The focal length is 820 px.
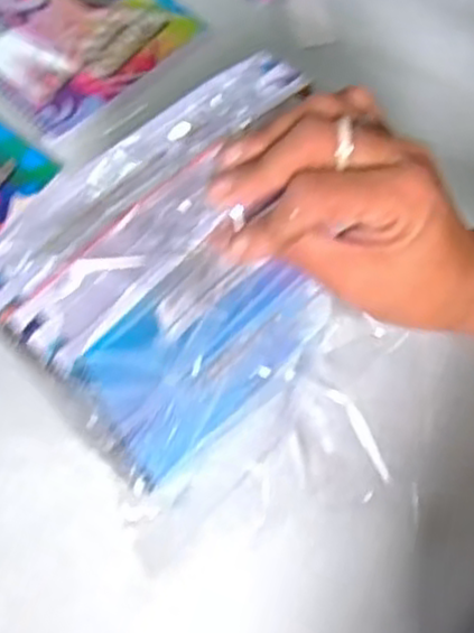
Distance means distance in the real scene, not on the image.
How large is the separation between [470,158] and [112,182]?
1.040ft

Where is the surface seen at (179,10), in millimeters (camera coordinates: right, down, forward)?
(-44, -234, 596)

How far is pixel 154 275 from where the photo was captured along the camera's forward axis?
30.3 cm

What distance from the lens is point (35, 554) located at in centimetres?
46.6

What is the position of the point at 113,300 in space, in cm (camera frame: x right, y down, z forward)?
(-4.5, -0.7, 30.0)

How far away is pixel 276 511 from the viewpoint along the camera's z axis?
0.46m

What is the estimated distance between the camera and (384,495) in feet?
1.54

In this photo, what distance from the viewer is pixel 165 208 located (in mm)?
313

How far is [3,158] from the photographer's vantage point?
0.55 meters

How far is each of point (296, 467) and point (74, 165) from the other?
0.812 feet

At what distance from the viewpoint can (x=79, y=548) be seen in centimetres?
46.6

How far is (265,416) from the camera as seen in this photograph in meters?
0.48

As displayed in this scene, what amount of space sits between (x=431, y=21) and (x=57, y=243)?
0.41 metres

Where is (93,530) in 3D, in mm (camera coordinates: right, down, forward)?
(-77, 112, 469)

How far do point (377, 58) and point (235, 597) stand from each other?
373 mm

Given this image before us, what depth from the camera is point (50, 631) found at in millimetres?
451
